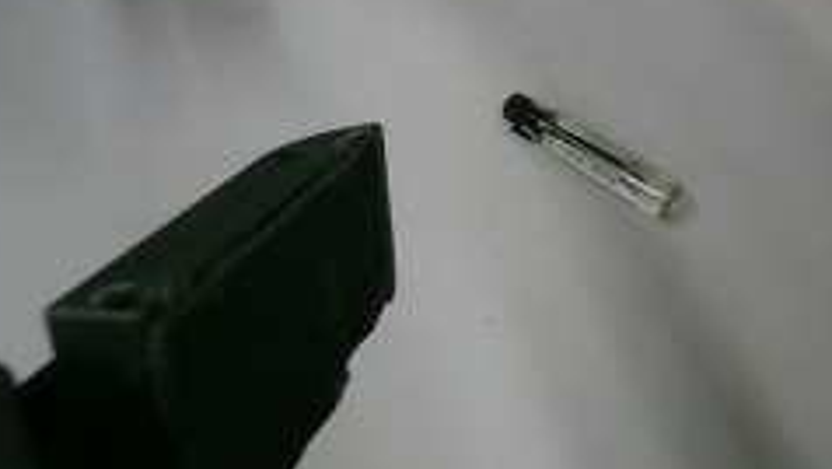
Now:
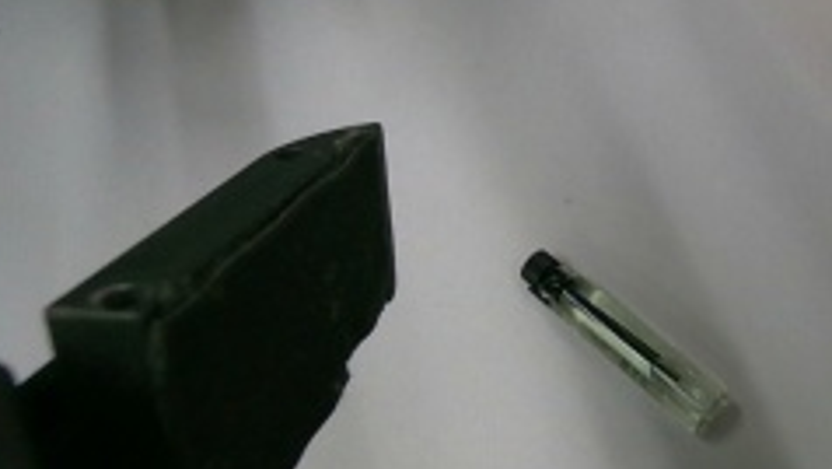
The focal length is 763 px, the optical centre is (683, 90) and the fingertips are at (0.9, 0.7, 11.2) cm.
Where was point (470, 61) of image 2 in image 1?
out of view
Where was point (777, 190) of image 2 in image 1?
[721, 40]
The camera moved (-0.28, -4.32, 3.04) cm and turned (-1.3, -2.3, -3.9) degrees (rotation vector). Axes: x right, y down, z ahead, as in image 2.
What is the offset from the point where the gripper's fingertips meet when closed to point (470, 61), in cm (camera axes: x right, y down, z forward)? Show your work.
In image 1: out of view, so can't triangulate
Depth ~ 21.5 cm
Right of the camera = (x - centre x) * depth / focal length = (470 - 683) * 21.5 / 763 = -6.0 cm
Down from the camera = (y - centre y) * depth / focal length = (61 - 90) * 21.5 / 763 = -0.8 cm
Offset = (right, down, depth) - fingertips = (-6.0, -0.8, 21.5) - (0.9, 0.7, 11.2) = (-6.9, -1.5, 10.3) cm
If I closed now, would that point be between the fingertips? no
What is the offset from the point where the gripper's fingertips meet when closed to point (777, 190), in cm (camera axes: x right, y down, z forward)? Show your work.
In image 1: (721, 40)
Lens distortion: small
With the camera's turn undone = (721, 40) rotated by (1.3, 2.3, 3.9) degrees = (756, 26)
Disparity in y = 26 - 190 = -164 px
Pixels from centre = 26 - 90 = -64 px
Depth = (focal length * move down - pixels from centre * move ahead) / disparity = (763 * (-4.32) - (-64) * 3.04) / (-164) = (-3296.16 - (-194.56)) / (-164) = -3101.6 / (-164) = 18.9 cm
Right of the camera = (x - centre x) * depth / focal length = (777 - 683) * 18.9 / 763 = 2.3 cm
Down from the camera = (y - centre y) * depth / focal length = (190 - 90) * 18.9 / 763 = 2.5 cm
Offset = (right, down, depth) - fingertips = (2.3, 2.5, 18.9) - (0.9, 0.7, 11.2) = (1.4, 1.8, 7.7) cm
If I closed now, would that point be between the fingertips? no
